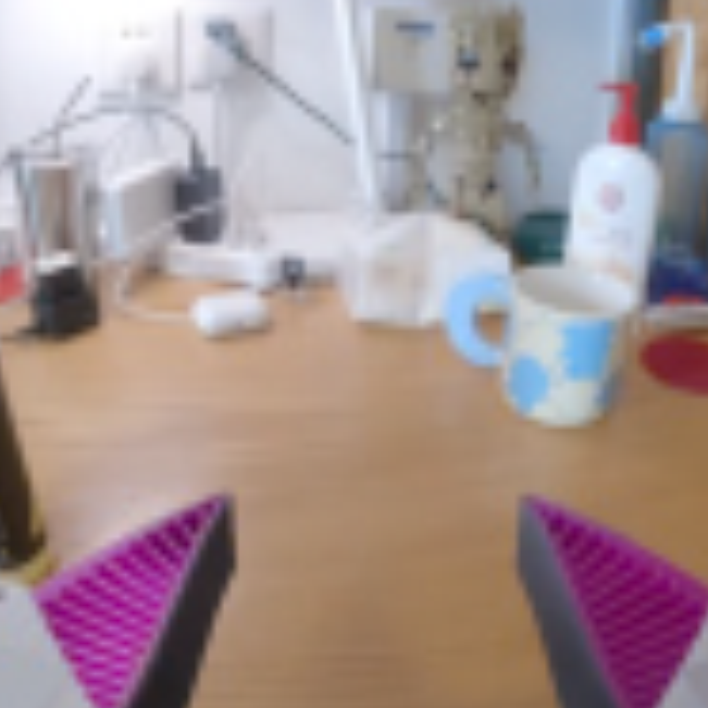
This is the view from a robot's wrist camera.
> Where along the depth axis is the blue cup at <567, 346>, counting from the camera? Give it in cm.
38.1
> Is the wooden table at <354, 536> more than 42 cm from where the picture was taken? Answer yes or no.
No.
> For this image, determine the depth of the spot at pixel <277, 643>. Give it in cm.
27.6
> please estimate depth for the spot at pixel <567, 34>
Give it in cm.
67.4
